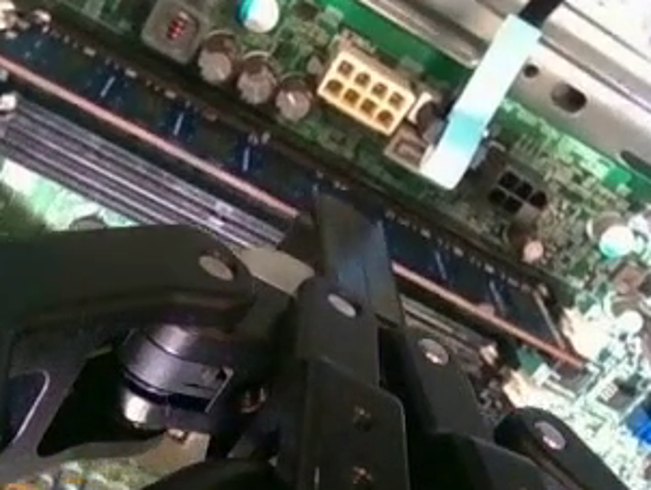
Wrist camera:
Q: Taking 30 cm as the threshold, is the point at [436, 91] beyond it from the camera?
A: No.
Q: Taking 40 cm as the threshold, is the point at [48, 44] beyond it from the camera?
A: No.
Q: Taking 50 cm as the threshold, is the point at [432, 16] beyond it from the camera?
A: No.
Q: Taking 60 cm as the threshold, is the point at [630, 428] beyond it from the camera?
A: No.
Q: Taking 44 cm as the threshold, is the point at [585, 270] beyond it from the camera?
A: No.
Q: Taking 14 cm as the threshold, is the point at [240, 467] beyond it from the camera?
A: No.
